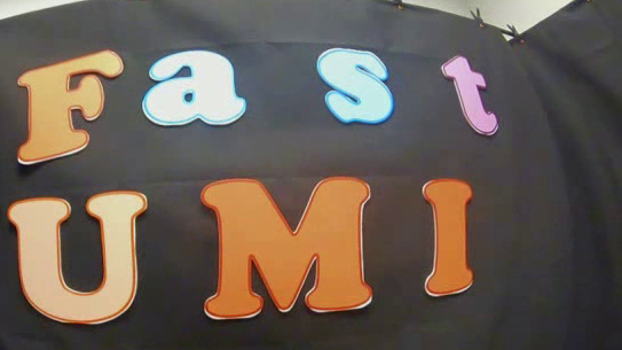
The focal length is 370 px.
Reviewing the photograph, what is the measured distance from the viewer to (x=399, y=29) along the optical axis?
3.228ft

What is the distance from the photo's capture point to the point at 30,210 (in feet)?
1.910

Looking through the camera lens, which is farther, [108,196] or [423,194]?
[423,194]

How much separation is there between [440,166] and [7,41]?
115.6cm

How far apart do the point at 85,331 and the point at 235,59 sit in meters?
0.764

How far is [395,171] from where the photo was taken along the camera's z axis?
2.653 feet

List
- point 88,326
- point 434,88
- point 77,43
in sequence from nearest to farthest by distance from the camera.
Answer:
point 88,326 → point 77,43 → point 434,88

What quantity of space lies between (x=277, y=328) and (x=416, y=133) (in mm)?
583

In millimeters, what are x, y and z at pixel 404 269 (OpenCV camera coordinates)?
(214, 212, 758)

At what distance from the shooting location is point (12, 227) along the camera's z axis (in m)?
0.569

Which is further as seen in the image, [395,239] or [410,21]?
[410,21]

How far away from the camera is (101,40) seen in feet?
2.473

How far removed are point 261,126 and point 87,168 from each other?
0.377 m

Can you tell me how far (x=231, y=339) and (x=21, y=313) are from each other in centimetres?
46.8

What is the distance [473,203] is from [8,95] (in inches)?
45.52

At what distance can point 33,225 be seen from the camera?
0.578 m

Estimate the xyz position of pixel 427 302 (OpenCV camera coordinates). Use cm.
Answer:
(28.6, 29.6, 76.3)

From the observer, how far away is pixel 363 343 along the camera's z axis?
715mm

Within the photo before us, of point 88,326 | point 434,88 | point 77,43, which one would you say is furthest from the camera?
point 434,88

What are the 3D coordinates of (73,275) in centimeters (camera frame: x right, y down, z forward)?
(-46.1, 22.3, 58.4)

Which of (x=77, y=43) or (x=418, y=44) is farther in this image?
(x=418, y=44)

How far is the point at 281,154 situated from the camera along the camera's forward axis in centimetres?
75.4

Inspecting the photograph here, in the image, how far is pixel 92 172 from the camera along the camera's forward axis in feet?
2.108
